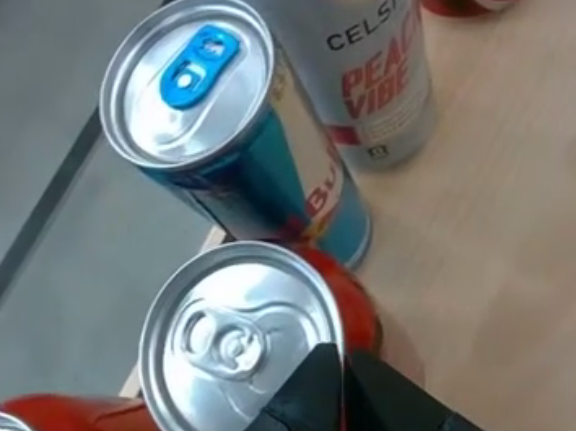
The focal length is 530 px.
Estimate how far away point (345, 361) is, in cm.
9.7
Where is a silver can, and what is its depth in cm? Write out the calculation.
Pixel: (243, 313)
Edge pixels: (147, 404), (310, 267)
Span in pixels = √((310 - 147)² + (404 - 267)²) = 213 px
Real span ≈ 5.2 cm
Depth = focal length × real span / span in pixels = 530 × 5.2 / 213 = 12.9 cm
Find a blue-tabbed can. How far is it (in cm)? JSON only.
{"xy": [207, 114], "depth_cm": 13.3}
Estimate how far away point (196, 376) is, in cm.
12.6
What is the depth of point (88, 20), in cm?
159.4
